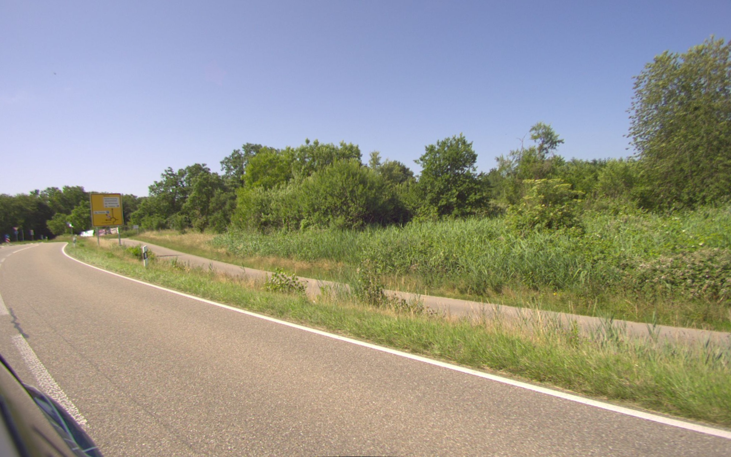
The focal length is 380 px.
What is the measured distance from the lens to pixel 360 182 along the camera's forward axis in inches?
1059

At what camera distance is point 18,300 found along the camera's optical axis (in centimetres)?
771

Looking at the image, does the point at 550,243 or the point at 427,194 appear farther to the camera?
the point at 427,194

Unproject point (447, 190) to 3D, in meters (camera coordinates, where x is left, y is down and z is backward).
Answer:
(-7.50, -3.04, -32.68)

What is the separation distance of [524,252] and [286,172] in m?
45.7

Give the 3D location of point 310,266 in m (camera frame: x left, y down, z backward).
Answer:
(2.79, 2.13, -21.57)

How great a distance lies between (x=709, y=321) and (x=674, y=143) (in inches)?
982

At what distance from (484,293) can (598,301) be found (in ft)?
12.0

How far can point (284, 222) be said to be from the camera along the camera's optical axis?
2931 centimetres

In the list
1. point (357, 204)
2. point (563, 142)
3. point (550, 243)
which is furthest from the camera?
point (563, 142)

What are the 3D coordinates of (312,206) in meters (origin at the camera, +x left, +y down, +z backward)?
(3.45, -1.48, -27.43)

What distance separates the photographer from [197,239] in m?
40.9

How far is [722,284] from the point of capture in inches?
401

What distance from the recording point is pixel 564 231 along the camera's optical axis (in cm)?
1582

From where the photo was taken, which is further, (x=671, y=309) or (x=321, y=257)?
(x=321, y=257)

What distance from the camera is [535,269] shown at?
13398 mm

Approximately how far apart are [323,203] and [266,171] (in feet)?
83.5

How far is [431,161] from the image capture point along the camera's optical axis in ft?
101

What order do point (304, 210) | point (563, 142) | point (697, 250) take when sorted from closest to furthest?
1. point (697, 250)
2. point (304, 210)
3. point (563, 142)

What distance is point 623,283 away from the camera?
11475 mm

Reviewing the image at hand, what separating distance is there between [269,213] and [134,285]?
71.4 feet

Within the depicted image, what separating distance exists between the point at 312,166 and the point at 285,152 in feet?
16.5
